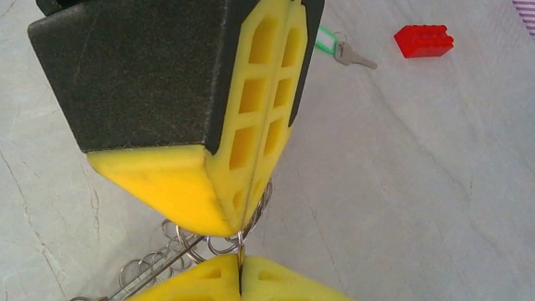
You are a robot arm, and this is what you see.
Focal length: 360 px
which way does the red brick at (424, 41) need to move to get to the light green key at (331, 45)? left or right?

Left

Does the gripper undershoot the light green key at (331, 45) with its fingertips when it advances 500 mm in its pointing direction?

No

